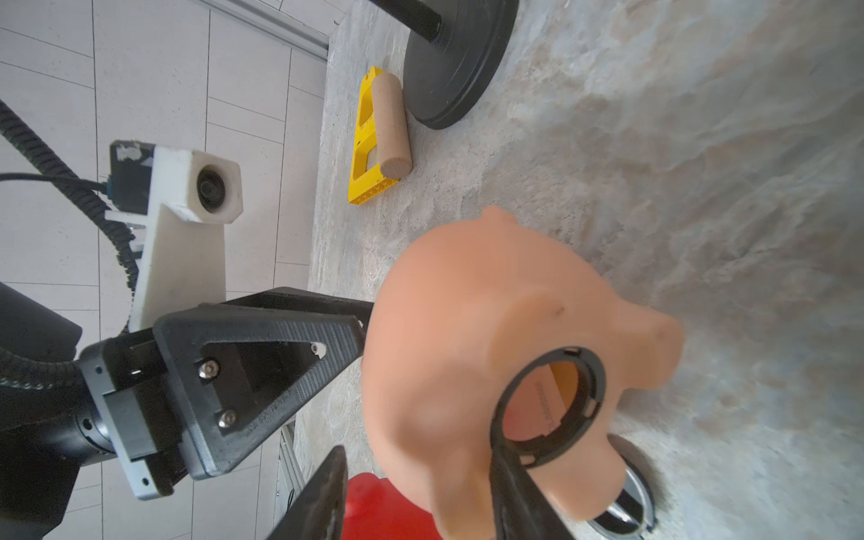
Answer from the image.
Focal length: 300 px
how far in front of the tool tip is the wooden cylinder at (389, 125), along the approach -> 25.2 cm.
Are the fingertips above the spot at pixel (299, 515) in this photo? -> Yes.
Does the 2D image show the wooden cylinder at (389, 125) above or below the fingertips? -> Above.
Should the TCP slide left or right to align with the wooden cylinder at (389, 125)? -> Left.
